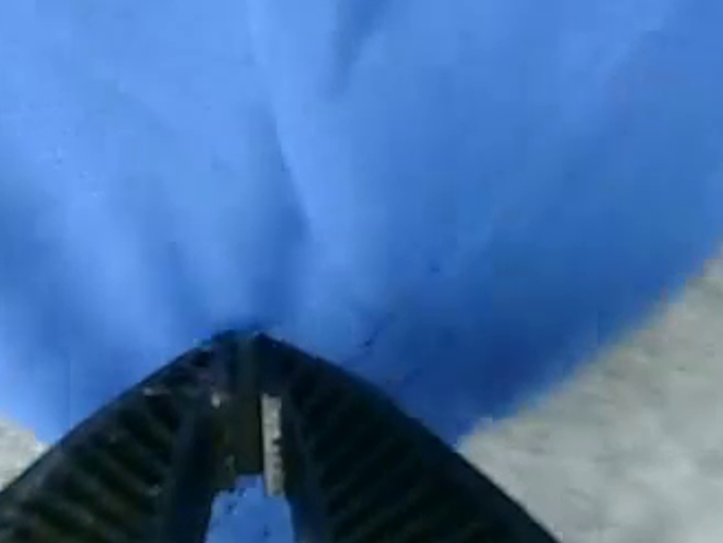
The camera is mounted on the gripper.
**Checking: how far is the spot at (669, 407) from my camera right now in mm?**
151 mm.

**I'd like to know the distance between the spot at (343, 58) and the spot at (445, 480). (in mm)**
60 mm.

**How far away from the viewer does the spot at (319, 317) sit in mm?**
143 mm.

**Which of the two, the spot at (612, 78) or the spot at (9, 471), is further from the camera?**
The spot at (9, 471).

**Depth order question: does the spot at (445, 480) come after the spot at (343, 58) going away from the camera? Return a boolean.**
False

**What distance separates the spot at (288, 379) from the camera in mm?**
124 mm.

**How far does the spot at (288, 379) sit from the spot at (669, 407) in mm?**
62 mm.

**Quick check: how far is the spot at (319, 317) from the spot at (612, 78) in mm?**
52 mm.

